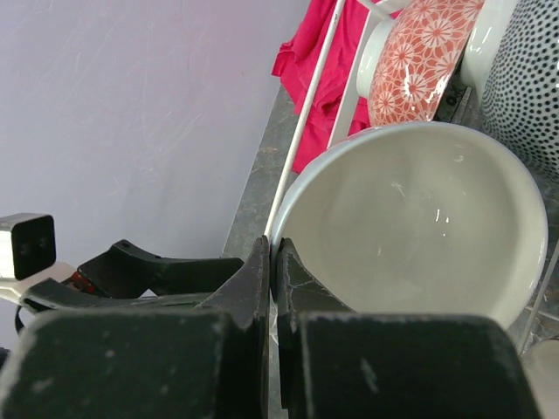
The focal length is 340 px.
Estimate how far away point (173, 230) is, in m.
0.680
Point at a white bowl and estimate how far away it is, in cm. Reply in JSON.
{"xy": [417, 217], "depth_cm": 16.9}
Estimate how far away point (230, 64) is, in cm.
61.2
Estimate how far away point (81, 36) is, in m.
0.510
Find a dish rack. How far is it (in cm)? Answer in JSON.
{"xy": [540, 329], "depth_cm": 20.7}
